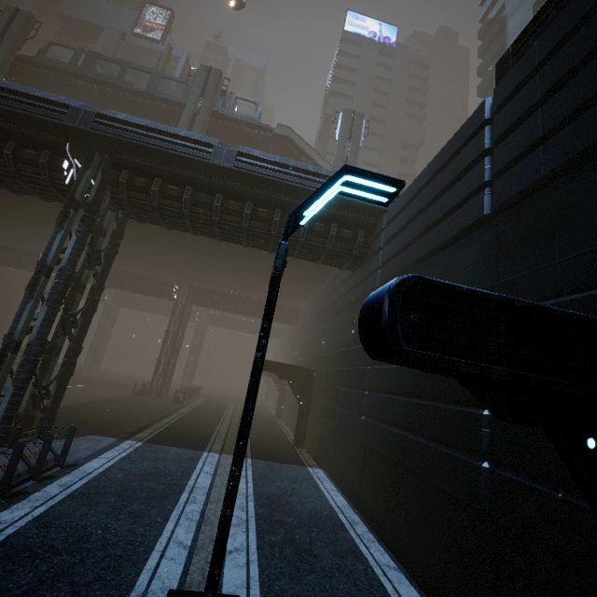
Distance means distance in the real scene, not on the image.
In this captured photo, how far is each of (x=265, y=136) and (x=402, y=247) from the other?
24652 millimetres

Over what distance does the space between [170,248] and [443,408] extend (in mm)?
21981

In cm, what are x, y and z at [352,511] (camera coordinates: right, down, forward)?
(185, 735, 1030)

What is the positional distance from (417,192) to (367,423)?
847 centimetres

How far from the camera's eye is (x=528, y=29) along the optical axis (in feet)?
24.2

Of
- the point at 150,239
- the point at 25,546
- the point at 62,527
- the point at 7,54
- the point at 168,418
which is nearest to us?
the point at 25,546

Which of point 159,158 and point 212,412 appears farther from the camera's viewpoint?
point 212,412

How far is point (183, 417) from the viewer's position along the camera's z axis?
861 inches

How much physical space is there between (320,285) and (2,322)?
46721mm

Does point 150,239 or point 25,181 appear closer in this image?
point 25,181

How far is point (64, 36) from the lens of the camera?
153 ft

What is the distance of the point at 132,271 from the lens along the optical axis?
1272 inches

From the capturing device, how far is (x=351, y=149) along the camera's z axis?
28.2m

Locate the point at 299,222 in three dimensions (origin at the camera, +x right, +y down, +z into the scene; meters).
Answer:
(0.01, -0.63, 2.48)

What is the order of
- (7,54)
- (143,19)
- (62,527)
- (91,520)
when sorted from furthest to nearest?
(143,19) → (7,54) → (91,520) → (62,527)

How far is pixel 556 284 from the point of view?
5.09m

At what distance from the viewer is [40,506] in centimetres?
714

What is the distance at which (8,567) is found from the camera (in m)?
5.15

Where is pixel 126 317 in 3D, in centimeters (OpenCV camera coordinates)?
(-3643, 405, 6319)

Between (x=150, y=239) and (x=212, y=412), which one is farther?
(x=212, y=412)

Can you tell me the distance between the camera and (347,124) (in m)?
28.8

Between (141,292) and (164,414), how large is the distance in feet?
50.2

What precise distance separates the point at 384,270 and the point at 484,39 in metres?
41.1
